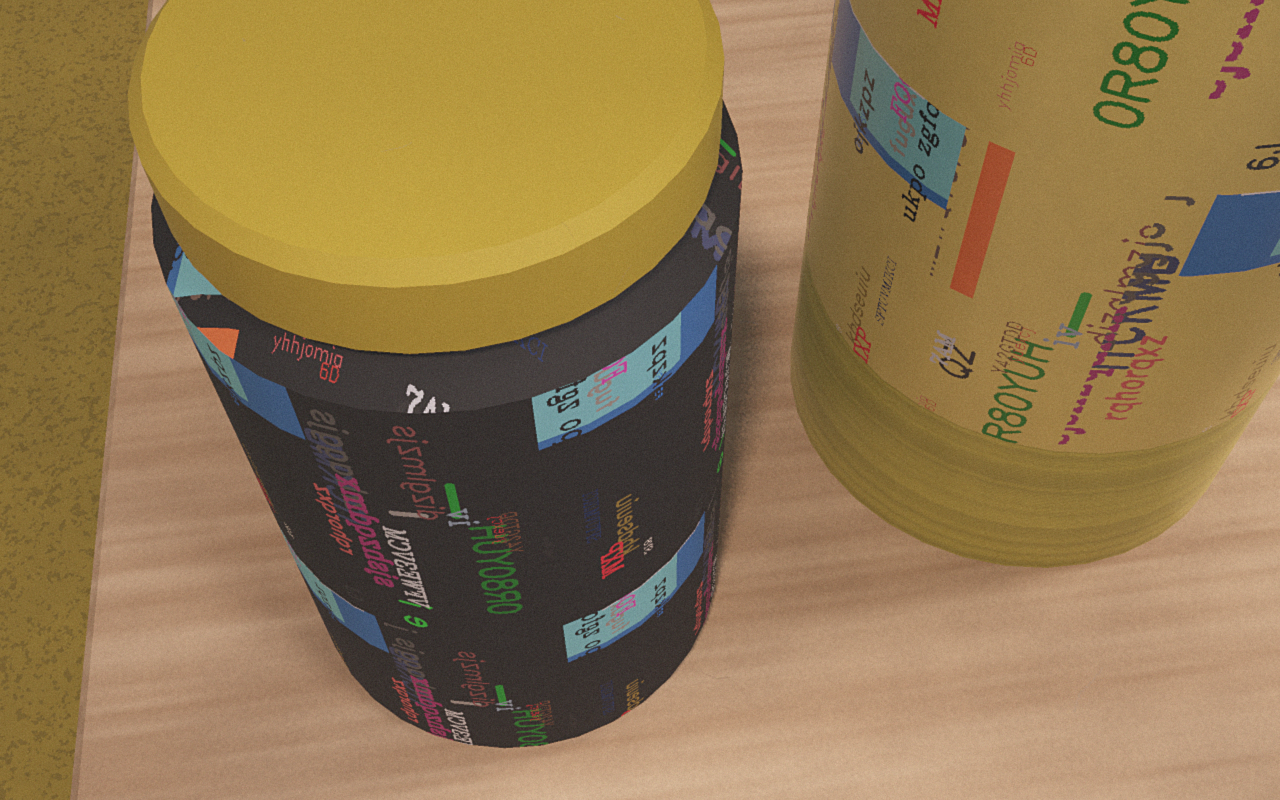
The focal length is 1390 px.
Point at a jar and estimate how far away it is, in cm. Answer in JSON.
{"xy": [464, 327], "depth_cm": 14.3}
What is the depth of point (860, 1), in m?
0.192
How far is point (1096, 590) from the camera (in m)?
0.255
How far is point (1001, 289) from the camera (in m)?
0.199
